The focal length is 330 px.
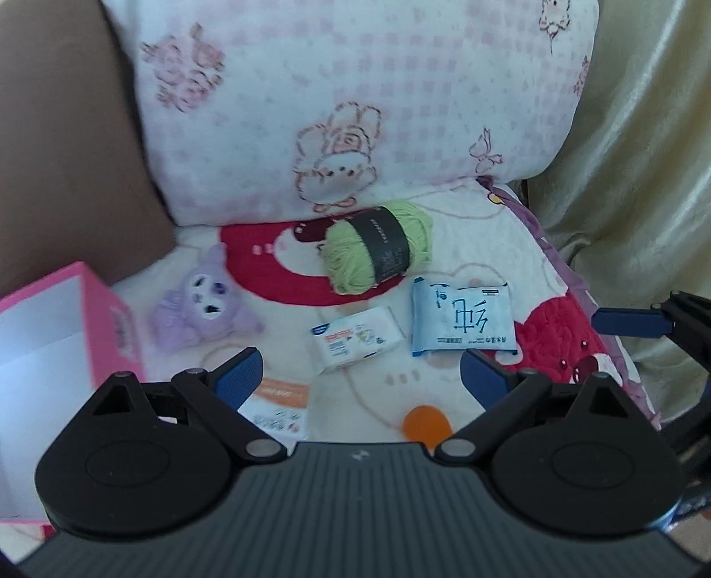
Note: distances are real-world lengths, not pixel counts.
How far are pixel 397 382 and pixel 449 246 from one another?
0.188 metres

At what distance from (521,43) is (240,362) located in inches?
17.81

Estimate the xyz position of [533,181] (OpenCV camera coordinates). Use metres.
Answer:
(0.426, -0.223, 0.706)

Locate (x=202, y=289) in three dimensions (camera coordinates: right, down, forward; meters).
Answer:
(-0.152, 0.016, 0.299)

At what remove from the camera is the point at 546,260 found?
1.357 feet

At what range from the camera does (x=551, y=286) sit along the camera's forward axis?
15.45 inches

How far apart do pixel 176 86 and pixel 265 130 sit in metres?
0.101

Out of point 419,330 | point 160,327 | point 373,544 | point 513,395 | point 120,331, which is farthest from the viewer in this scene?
point 419,330

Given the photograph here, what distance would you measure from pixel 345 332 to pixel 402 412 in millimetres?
99

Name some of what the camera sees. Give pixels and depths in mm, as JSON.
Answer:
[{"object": "blue wipes pack", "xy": [462, 321], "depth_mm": 342}, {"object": "orange-and-white card pack", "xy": [278, 407], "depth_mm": 269}, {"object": "white tissue pack", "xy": [356, 343], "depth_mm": 318}, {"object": "purple plush toy", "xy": [202, 307], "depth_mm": 292}, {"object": "green yarn ball", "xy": [378, 254], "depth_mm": 318}, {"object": "pink box", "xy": [118, 320], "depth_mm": 252}]

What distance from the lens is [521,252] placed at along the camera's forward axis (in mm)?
419

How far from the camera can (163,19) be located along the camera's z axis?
6.36 inches

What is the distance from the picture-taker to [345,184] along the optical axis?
392 mm

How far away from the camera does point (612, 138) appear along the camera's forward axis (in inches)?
19.38

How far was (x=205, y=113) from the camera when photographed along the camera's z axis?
0.245 m

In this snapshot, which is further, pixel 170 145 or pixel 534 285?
pixel 534 285

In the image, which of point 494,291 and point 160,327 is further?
point 494,291

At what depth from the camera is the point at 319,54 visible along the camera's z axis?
0.260 m
